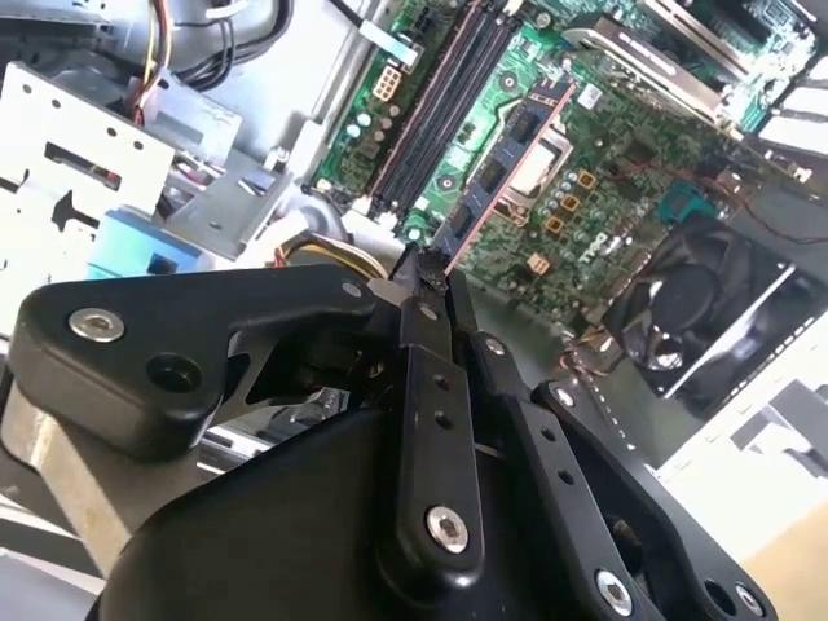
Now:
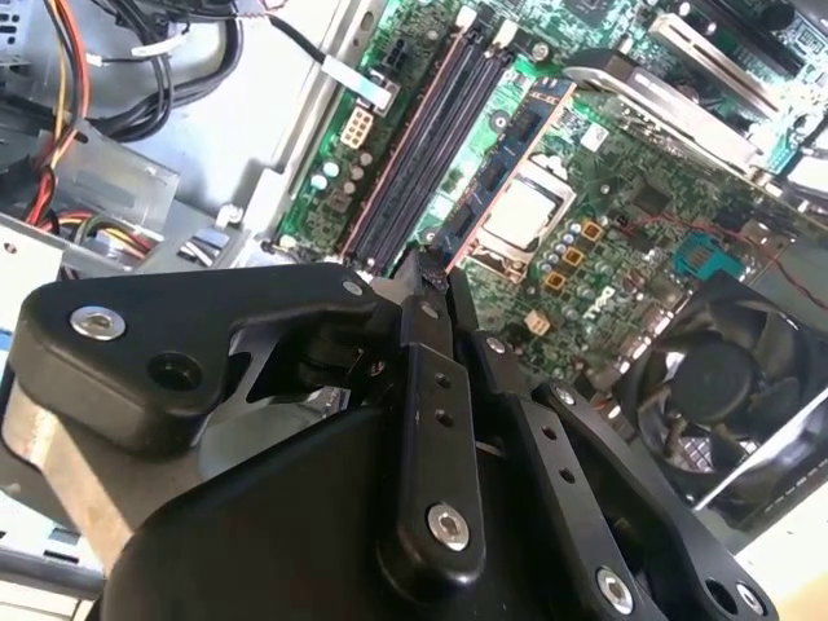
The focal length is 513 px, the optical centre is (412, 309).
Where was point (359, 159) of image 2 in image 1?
[388, 111]
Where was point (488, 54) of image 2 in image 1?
[499, 21]
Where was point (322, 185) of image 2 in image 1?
[356, 133]
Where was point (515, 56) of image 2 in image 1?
[522, 23]
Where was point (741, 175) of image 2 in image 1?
[710, 121]
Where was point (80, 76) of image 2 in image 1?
[165, 32]
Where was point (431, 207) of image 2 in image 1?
[448, 156]
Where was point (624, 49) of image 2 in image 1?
[615, 17]
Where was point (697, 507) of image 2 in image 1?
[666, 395]
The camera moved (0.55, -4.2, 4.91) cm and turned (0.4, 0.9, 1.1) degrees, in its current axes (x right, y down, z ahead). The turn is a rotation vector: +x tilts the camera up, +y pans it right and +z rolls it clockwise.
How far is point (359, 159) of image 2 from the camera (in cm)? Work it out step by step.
In image 1: (388, 111)
Lens distortion: small
Corrected for the turn = (388, 111) rotated by (-0.4, -0.9, -1.1) degrees = (376, 115)
Disparity in y = 115 - 159 = -44 px
Pixels from centre = 115 - 309 = -194 px
Depth = (focal length * move down - pixels from centre * move ahead) / disparity = (513 * (-4.2) - (-194) * 4.91) / (-44) = (-2154.6 - (-952.54)) / (-44) = -1202.06 / (-44) = 27.3 cm
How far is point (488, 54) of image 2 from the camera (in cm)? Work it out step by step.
In image 1: (499, 21)
Lens distortion: small
Corrected for the turn = (499, 21) rotated by (-0.4, -0.9, -1.1) degrees = (485, 25)
Disparity in y = 25 - 54 = -29 px
Pixels from centre = 25 - 309 = -284 px
Depth = (focal length * move down - pixels from centre * move ahead) / disparity = (513 * (-4.2) - (-284) * 4.91) / (-29) = (-2154.6 - (-1394.44)) / (-29) = -760.16 / (-29) = 26.2 cm
